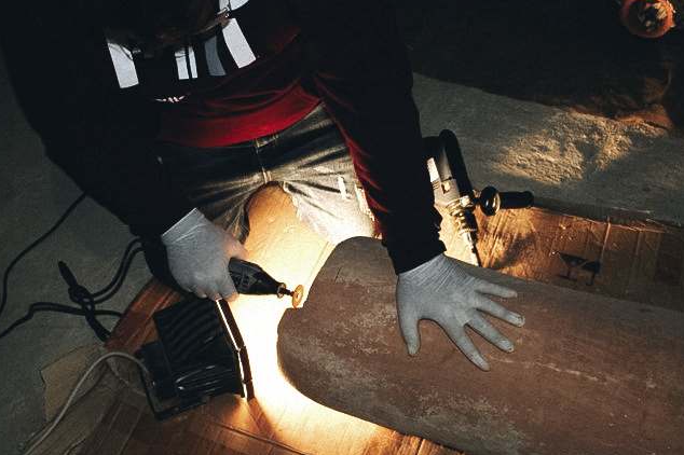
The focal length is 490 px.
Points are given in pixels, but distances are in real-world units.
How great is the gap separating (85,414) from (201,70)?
107 centimetres

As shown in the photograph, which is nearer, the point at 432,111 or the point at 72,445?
the point at 72,445

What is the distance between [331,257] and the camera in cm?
110

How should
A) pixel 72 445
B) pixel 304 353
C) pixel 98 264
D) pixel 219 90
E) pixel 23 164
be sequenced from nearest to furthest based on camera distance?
pixel 304 353 → pixel 219 90 → pixel 72 445 → pixel 98 264 → pixel 23 164

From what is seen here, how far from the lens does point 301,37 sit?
1.19 m

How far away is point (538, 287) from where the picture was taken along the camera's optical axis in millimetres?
1013

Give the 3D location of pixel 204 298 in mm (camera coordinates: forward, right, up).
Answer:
(1379, -388, -200)

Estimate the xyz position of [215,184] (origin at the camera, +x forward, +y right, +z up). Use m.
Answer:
(1.52, -0.39, 0.13)

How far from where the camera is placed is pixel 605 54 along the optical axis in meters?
2.05

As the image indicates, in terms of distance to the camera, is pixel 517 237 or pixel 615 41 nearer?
pixel 517 237

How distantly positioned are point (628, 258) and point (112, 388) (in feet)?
5.22

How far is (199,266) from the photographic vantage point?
4.32 feet

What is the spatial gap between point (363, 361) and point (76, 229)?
59.2 inches

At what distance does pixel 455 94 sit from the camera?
2013 mm

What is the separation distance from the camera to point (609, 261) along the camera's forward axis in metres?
1.43

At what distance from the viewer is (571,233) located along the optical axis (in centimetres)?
150

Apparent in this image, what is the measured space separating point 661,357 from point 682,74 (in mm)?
1592

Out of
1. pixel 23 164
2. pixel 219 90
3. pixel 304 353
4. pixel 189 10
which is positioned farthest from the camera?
pixel 23 164

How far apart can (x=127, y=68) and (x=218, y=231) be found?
461 mm

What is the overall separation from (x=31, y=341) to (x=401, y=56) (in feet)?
5.26

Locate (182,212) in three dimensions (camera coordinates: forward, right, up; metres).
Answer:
(1.32, -0.43, 0.04)

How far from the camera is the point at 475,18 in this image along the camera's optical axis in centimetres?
227
